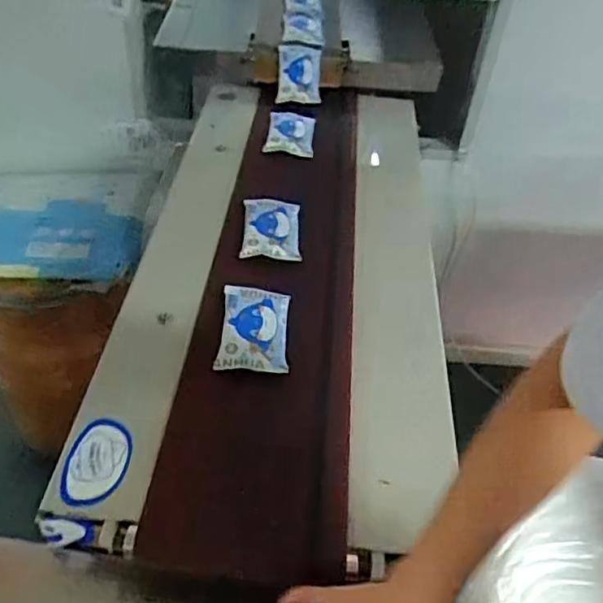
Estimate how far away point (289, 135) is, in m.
1.151
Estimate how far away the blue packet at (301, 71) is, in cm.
127.2
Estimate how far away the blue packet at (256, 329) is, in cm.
77.7
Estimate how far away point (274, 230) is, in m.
0.915
